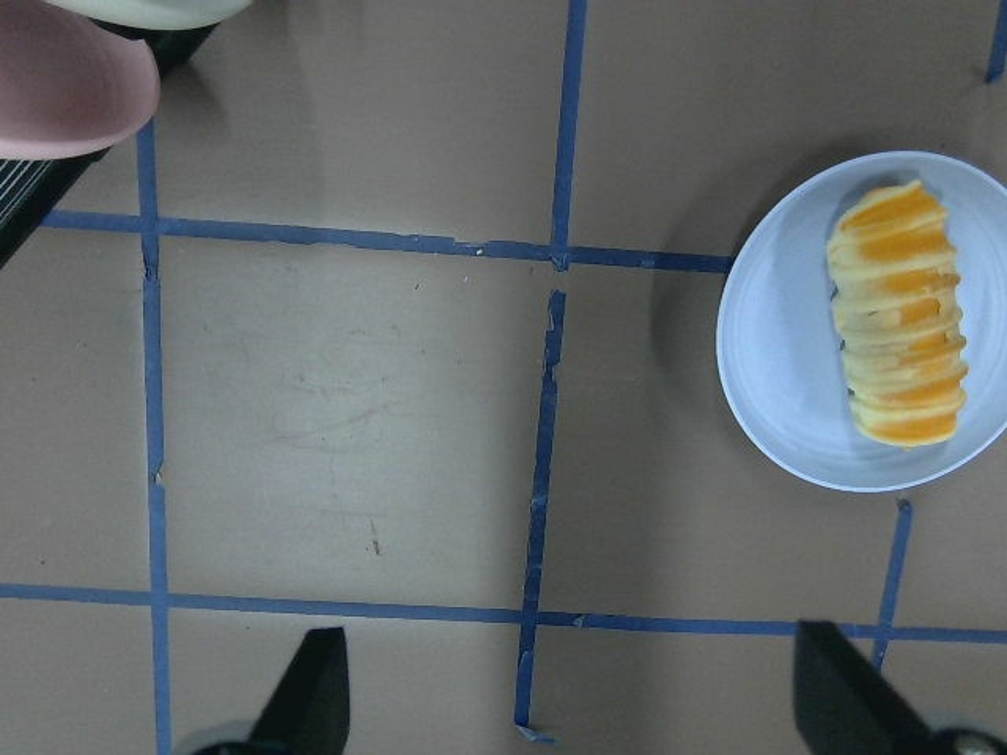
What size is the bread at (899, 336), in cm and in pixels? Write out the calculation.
Real span ≈ 14.8 cm
Opposite edges: (885, 187), (910, 445)
Span in pixels = √((910 - 885)² + (445 - 187)²) = 259 px
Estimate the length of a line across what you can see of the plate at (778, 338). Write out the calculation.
Real span ≈ 19.8 cm
Opposite edges: (861, 158), (861, 491)
Span in pixels = 491 - 158 = 333 px
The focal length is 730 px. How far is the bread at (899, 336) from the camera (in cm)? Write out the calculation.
Depth = focal length × real span / span in pixels = 730 × 14.8 / 259 = 41.7 cm
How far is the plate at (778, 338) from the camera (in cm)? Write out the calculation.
Depth = focal length × real span / span in pixels = 730 × 19.8 / 333 = 43.4 cm
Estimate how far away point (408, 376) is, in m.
0.448
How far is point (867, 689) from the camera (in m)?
0.118
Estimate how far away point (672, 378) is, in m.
0.453
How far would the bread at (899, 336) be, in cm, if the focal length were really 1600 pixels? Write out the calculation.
Depth = focal length × real span / span in pixels = 1600 × 14.8 / 259 = 91.4 cm
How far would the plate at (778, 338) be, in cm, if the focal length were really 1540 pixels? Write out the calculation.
Depth = focal length × real span / span in pixels = 1540 × 19.8 / 333 = 91.6 cm
